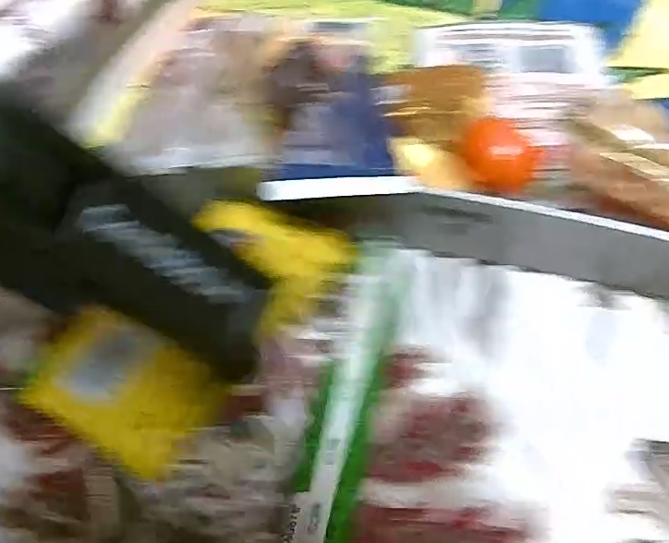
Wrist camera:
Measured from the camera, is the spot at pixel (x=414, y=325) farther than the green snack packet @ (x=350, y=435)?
yes
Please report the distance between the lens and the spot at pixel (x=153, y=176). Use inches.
The camera sees the spot at pixel (x=153, y=176) at a depth of 9.5 in.
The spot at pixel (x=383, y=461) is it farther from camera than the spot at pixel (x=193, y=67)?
no
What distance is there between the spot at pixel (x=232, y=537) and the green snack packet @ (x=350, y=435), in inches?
The Euclidean distance from the spot at pixel (x=232, y=537) to the green snack packet @ (x=350, y=435) measures 1.6 in.
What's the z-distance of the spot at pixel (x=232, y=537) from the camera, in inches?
The spot at pixel (x=232, y=537) is at a depth of 6.7 in.
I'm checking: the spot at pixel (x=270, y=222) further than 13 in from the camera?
no
